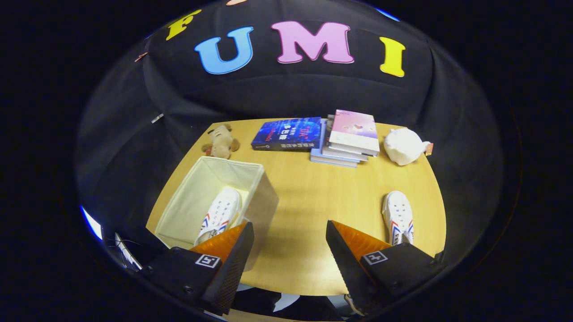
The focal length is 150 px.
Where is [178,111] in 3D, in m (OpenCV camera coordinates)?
(-0.771, -0.439, 0.726)

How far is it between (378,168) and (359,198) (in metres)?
0.16

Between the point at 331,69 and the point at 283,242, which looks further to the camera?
the point at 331,69

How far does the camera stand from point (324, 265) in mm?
262

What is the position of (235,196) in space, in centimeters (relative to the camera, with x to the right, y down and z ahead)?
(-15.1, 9.4, 38.1)

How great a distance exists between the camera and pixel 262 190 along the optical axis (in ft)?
0.94

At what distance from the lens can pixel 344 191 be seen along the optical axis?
401mm

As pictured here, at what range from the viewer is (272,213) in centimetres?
35.8

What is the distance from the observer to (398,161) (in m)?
0.43

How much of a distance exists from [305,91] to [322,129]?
28.9 centimetres

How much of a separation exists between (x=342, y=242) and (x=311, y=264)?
0.855 ft

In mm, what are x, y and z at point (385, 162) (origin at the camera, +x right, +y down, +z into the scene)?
(343, -18, 452)

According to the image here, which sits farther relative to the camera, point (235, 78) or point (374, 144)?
point (235, 78)

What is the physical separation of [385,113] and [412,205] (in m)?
0.63

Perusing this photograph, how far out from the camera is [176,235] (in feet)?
0.81

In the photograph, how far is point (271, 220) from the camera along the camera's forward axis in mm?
363

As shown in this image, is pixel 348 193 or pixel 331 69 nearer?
pixel 348 193

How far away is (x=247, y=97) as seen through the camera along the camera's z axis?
69.5 cm

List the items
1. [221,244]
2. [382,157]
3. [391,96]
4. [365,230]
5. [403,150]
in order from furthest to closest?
[391,96] → [382,157] → [403,150] → [365,230] → [221,244]

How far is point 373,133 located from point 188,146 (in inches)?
45.43

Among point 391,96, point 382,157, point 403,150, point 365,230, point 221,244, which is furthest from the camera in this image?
point 391,96

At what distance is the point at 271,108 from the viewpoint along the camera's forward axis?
0.74m

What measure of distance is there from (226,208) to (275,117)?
636mm
